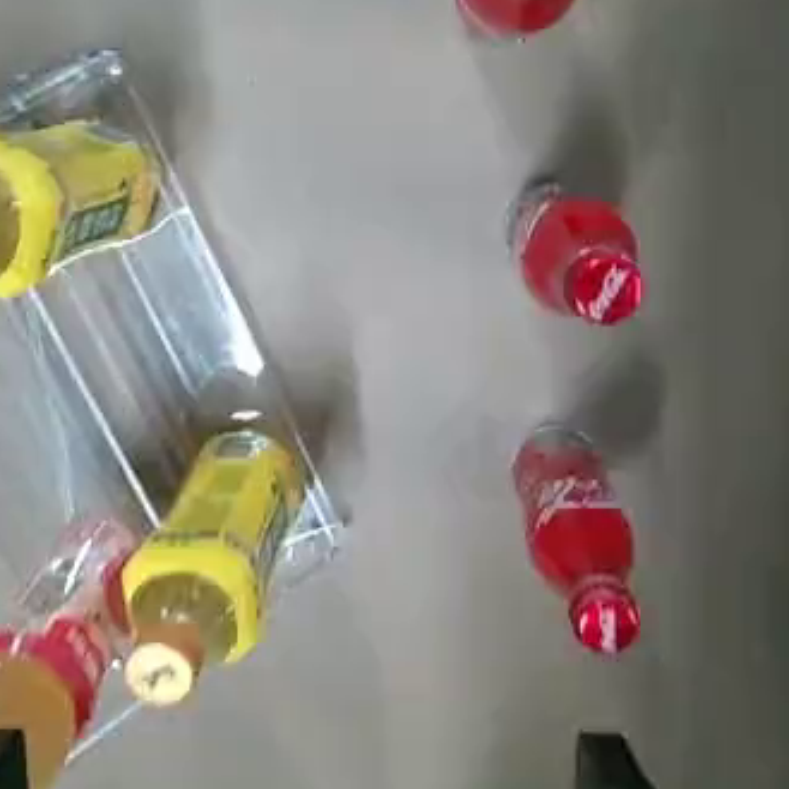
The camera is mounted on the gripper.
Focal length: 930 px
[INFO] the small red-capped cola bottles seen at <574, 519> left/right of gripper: Right
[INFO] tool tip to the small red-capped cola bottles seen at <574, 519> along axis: 298 millimetres
